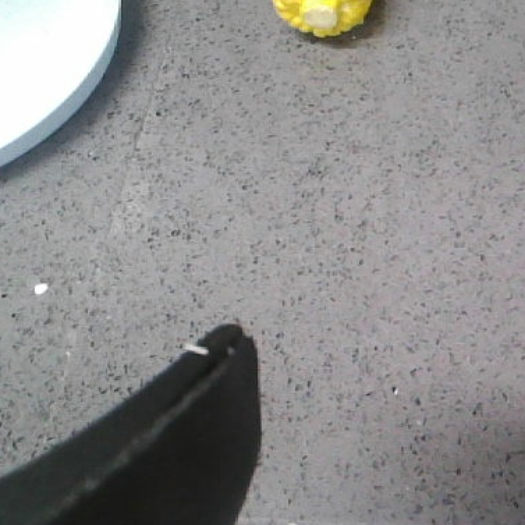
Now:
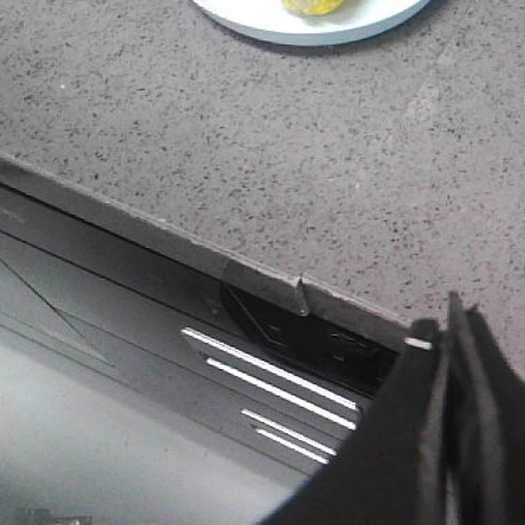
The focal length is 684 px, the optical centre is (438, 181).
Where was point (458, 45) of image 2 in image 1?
[159, 114]
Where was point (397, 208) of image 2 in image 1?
[128, 366]
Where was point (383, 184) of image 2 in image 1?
[103, 340]
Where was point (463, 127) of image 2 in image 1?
[189, 222]
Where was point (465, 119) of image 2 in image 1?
[190, 210]
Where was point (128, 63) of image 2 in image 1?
out of view
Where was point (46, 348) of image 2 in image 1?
out of view
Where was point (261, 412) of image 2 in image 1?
out of view
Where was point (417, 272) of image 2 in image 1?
hidden
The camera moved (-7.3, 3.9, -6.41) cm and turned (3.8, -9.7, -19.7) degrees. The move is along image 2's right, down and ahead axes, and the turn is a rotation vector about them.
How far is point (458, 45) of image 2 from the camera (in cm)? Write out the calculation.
Match in image 1: (159, 114)
Lens distortion: small
Corrected for the turn = (159, 114) rotated by (-3.8, 9.7, 19.7) degrees = (315, 95)
Shift in x = 315 - 458 = -143 px
Pixels from centre = 315 - 438 = -123 px
Depth = (focal length * move right - pixels from centre * move ahead) / shift = (684 * (-7.3) - (-123) * (-6.41)) / (-143) = (-4993.2 - 788.43) / (-143) = -5781.63 / (-143) = 40.4 cm
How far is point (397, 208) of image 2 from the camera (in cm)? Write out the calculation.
Match in image 1: (128, 366)
Lens distortion: small
Corrected for the turn = (128, 366) rotated by (-3.8, 9.7, 19.7) degrees = (205, 310)
Shift in x = 205 - 397 = -192 px
Pixels from centre = 205 - 438 = -233 px
Depth = (focal length * move right - pixels from centre * move ahead) / shift = (684 * (-7.3) - (-233) * (-6.41)) / (-192) = (-4993.2 - 1493.53) / (-192) = -6486.73 / (-192) = 33.8 cm
